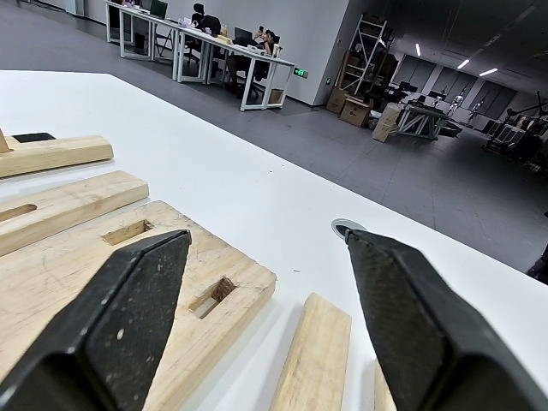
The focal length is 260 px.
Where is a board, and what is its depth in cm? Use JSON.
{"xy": [311, 384], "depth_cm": 15.3}
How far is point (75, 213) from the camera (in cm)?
21.8
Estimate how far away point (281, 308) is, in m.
0.218
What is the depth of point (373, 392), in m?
0.183
